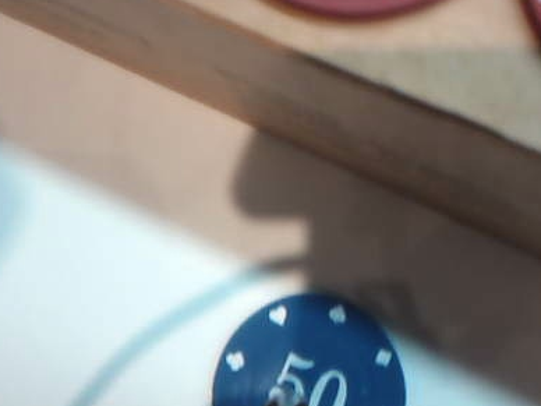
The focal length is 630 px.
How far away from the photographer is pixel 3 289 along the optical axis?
5.99 inches

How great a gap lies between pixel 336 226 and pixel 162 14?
6.4 centimetres

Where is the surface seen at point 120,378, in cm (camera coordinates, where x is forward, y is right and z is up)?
(14.3, -3.1, -3.7)

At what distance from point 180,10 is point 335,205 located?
2.58 inches

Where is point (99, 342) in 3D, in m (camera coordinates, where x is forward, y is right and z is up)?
(0.145, -0.036, -0.030)

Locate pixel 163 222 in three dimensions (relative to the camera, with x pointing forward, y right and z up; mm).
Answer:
(146, -23, -4)

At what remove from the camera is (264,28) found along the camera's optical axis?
75mm

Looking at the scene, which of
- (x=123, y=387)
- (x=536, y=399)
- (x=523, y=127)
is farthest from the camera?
(x=123, y=387)

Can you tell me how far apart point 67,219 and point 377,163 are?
0.075 metres

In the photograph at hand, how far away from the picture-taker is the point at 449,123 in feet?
0.234

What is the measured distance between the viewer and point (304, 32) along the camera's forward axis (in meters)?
0.073

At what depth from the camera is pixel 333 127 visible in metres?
0.104

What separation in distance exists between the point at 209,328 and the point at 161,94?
0.179ft

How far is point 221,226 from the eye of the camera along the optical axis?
0.142 meters

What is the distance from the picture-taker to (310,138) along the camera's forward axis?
12.3cm

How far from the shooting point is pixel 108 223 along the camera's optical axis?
5.85 inches

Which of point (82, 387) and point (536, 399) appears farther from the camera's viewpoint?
point (82, 387)

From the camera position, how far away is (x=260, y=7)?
0.075m

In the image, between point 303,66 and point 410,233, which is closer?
point 303,66

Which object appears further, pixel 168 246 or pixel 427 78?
pixel 168 246

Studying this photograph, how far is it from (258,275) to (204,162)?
28 millimetres

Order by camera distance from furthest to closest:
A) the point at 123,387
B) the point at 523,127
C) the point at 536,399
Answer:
the point at 123,387
the point at 536,399
the point at 523,127
